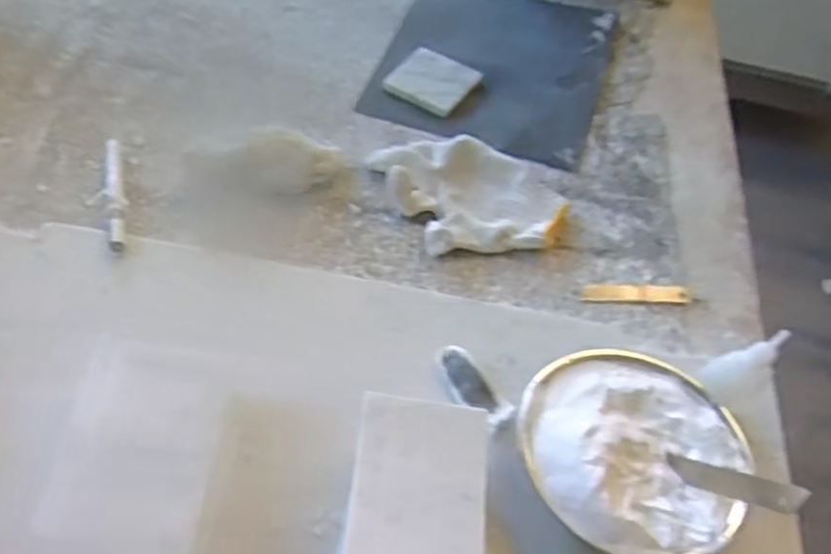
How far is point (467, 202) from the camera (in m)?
0.590
